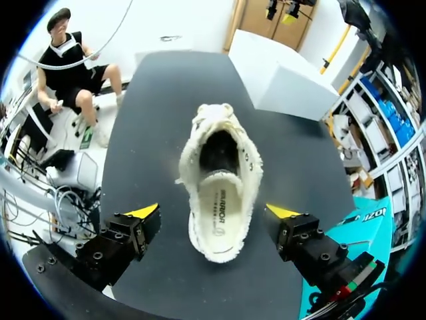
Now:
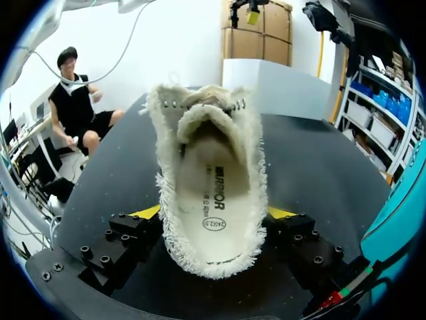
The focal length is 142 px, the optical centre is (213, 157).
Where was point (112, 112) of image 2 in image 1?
[105, 66]
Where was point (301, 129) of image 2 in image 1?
[296, 134]
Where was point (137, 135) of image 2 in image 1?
[148, 133]
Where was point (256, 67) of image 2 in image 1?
[273, 69]
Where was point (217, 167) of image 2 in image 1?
[222, 190]
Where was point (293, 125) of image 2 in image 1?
[292, 127]
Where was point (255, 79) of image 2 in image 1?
[268, 79]
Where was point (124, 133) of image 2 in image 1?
[133, 129]
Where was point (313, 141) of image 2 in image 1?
[302, 151]
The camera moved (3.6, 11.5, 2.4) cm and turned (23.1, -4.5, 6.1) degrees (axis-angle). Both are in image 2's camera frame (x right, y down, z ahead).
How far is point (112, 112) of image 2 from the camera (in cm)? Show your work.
Same point in image 1: (105, 66)
Lens distortion: too large to triangulate
Depth by eye: about 97.2 cm
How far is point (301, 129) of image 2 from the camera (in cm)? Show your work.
Same point in image 1: (296, 134)
Lens distortion: too large to triangulate
Depth by eye: about 29.4 cm
